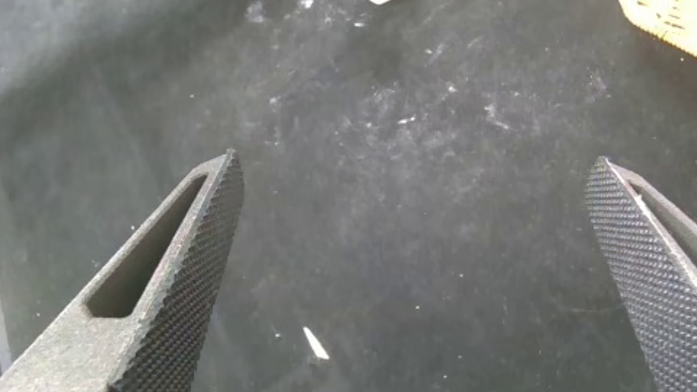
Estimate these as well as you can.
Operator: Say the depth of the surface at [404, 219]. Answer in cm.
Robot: 28.1cm
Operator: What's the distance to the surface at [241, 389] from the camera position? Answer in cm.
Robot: 27.5cm
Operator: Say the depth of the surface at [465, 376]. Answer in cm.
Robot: 23.2cm
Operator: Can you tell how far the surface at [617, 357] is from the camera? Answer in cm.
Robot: 21.0cm
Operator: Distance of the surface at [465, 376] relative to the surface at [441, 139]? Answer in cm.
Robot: 14.0cm
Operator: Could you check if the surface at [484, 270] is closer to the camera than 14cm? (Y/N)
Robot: N
